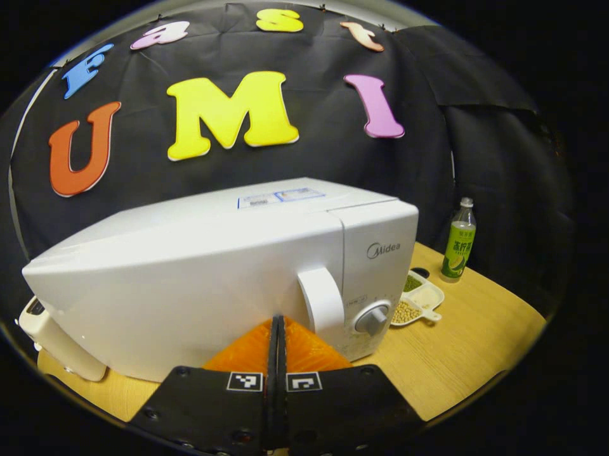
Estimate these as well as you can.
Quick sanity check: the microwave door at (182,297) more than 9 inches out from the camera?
No

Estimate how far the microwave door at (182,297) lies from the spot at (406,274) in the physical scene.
6.8 inches

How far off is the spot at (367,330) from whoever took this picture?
6.2 inches

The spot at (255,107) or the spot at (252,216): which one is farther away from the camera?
The spot at (255,107)

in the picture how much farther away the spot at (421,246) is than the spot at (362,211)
15.5 inches

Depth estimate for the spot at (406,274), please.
6.1 inches

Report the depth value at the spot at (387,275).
5.7 inches

